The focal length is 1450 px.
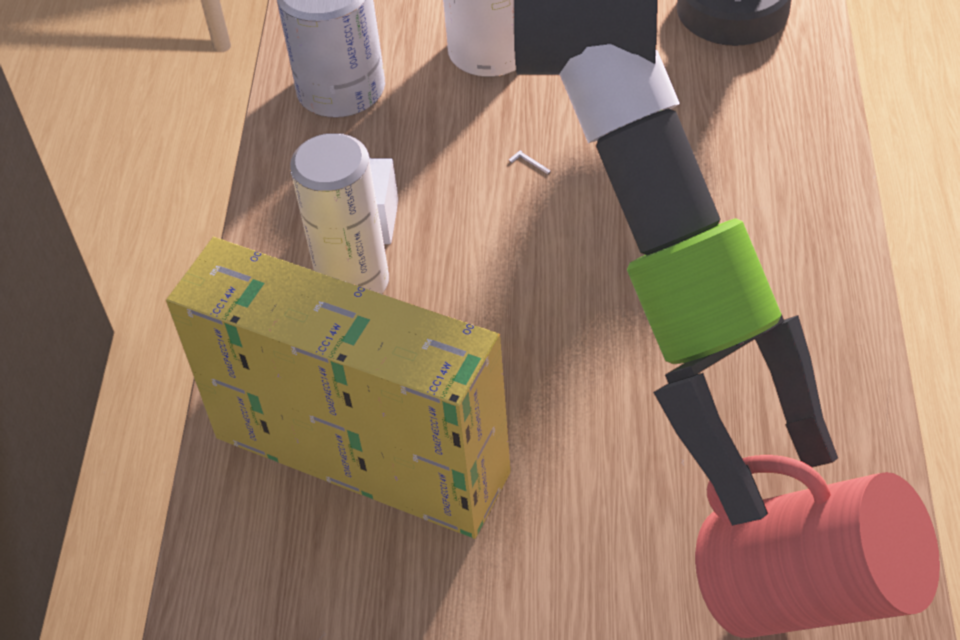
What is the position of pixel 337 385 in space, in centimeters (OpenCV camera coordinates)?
(-8.5, 3.9, 86.2)

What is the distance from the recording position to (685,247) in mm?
798

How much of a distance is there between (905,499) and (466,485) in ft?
0.846

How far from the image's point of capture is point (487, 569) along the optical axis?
3.034ft

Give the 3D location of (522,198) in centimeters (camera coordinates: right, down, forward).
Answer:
(3.3, -9.4, 111.9)

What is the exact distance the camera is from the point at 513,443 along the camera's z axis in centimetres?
98.2

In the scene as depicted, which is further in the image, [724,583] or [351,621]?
[351,621]

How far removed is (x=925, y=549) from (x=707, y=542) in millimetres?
123

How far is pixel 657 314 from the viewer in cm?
81.7

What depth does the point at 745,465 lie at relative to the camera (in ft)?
2.620

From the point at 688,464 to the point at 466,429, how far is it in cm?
19.2

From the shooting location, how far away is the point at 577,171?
1133 millimetres

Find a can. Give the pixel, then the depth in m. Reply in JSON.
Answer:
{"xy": [340, 210], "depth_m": 0.974}

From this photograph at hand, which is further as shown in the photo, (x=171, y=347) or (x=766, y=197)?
(x=171, y=347)

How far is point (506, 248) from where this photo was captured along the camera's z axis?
3.571 feet

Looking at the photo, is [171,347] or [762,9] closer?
[762,9]

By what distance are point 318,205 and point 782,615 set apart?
1.314 ft

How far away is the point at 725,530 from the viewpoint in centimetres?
84.7
